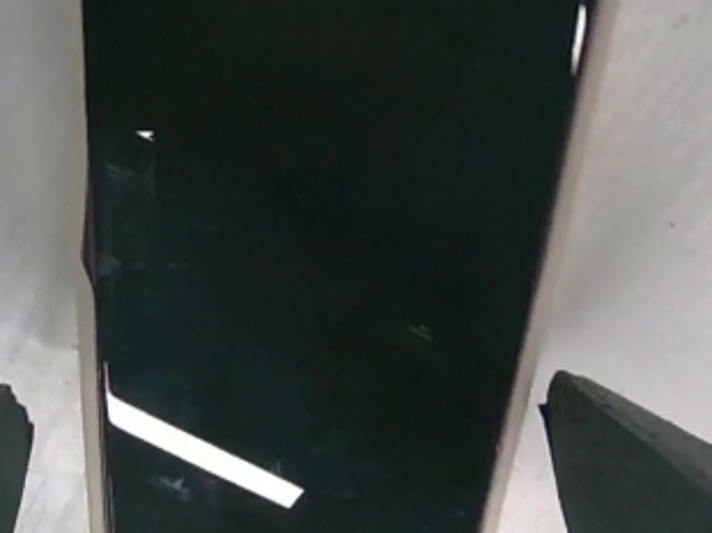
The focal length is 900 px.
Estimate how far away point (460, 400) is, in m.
0.156
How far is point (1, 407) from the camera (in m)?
0.135
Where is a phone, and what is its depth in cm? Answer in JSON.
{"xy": [341, 31], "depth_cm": 12.4}
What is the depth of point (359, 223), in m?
0.139
